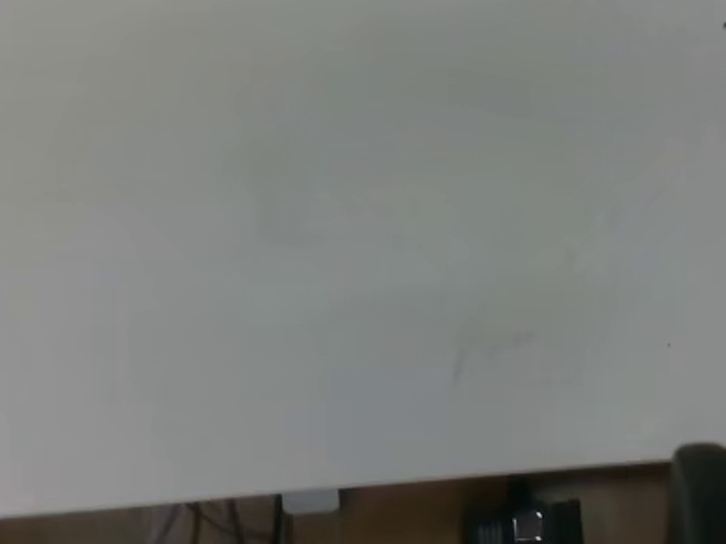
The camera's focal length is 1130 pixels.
How far is pixel (x=54, y=175) from where the picture was taken?
Answer: Around 17.2 in
How much distance separates the camera from pixel (x=153, y=413)?
Answer: Around 16.4 in
For this image, is pixel (x=67, y=351) less than 40 in away from the camera? Write 1 for yes and 0 for no.
Answer: 1
Would pixel (x=504, y=543) be farther from the viewpoint than pixel (x=181, y=52)? Write 1 for yes and 0 for no.
Answer: 1
